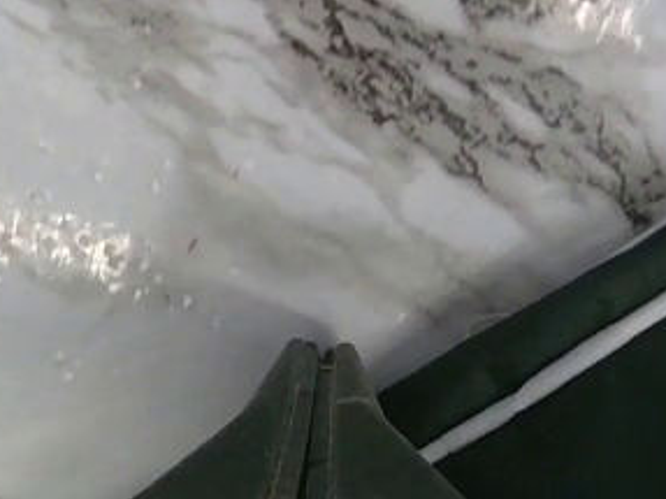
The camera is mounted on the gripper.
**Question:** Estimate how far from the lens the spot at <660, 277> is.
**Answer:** 5.7 inches

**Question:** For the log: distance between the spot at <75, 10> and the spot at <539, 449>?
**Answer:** 4.0 inches

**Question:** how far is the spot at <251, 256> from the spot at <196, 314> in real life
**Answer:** 0.5 inches

